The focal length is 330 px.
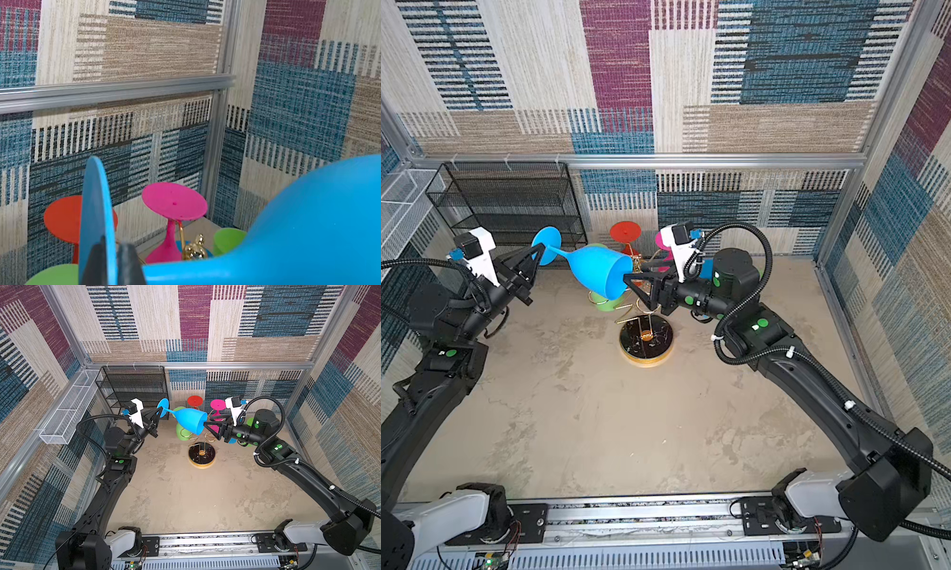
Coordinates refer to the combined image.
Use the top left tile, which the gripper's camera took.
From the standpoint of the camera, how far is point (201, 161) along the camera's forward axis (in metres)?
1.001

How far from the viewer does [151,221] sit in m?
0.882

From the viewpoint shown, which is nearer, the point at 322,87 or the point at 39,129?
the point at 39,129

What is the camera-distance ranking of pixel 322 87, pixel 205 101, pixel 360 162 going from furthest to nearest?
1. pixel 205 101
2. pixel 322 87
3. pixel 360 162

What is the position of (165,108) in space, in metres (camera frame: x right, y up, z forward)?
(-0.066, 0.079, 0.803)

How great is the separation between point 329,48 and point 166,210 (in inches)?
22.97

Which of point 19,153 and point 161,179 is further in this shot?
point 161,179

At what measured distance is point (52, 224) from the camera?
0.312m

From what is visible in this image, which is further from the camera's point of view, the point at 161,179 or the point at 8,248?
the point at 161,179

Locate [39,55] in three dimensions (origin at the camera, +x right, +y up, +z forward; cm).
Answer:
(-24.4, 13.0, 47.8)

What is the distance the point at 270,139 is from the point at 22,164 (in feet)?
2.038

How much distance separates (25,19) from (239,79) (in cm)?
61.5

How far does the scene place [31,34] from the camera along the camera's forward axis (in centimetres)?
45.5

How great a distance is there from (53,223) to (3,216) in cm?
28.7

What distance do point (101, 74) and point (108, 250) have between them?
21.87 inches

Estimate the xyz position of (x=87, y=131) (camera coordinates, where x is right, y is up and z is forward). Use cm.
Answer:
(-20.6, 1.9, 62.2)

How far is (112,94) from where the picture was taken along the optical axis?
1.873 feet

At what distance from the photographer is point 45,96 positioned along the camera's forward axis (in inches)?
17.93

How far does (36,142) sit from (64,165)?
0.084 meters

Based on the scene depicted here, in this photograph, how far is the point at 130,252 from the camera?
9.3cm

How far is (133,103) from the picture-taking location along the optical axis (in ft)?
2.315

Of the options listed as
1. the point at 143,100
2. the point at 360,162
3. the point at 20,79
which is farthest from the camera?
the point at 143,100

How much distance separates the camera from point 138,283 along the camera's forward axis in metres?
0.084
